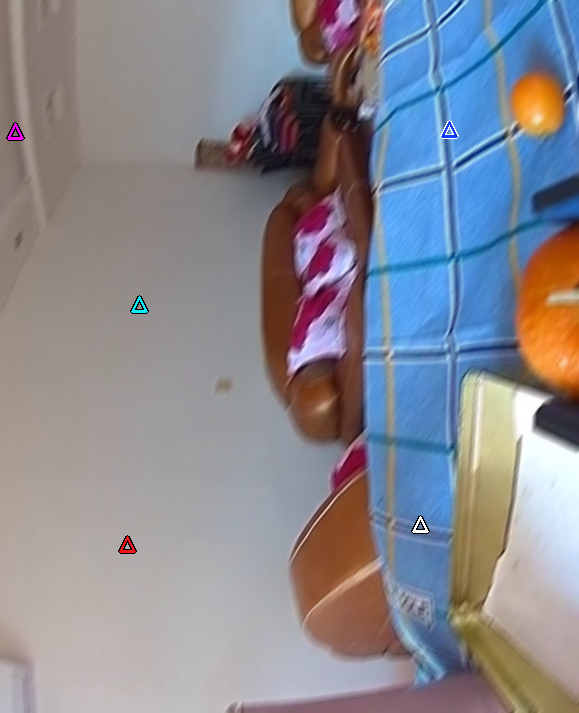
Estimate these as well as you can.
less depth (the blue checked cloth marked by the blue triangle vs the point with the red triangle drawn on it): The blue checked cloth marked by the blue triangle
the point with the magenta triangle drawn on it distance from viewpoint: 10.9 feet
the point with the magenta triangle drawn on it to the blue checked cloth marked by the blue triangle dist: 13.3 feet
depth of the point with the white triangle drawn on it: 1.4 feet
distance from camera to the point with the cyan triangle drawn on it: 11.4 feet
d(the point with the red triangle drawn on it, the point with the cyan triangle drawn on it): 5.5 feet
